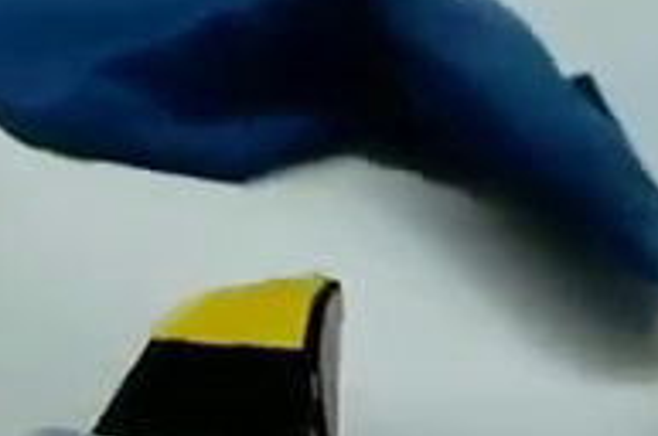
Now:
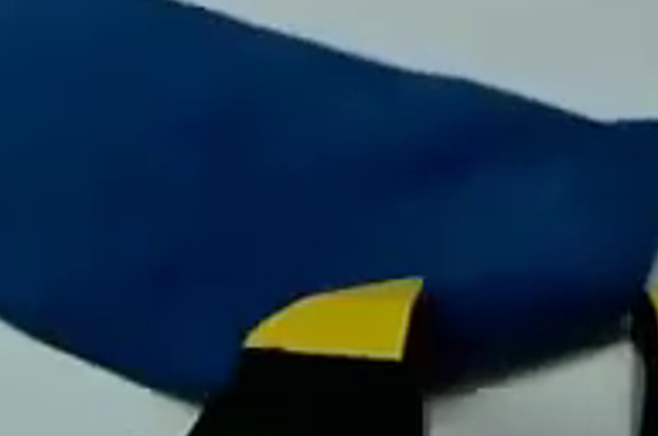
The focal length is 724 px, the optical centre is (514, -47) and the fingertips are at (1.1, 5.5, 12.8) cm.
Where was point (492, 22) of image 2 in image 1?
[655, 101]
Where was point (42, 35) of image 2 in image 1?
out of view
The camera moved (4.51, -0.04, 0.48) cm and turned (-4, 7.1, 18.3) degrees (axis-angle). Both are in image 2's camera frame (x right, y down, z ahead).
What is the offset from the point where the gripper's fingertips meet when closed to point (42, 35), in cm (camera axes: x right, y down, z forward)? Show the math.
In image 1: out of view, so can't triangulate
Estimated depth: about 21.1 cm
Right of the camera: about -16.3 cm
Down from the camera: about 2.9 cm
Offset = (right, down, depth) - fingertips = (-16.3, 2.9, 21.1) - (1.1, 5.5, 12.8) = (-17.4, -2.6, 8.3) cm
Between the fingers? no
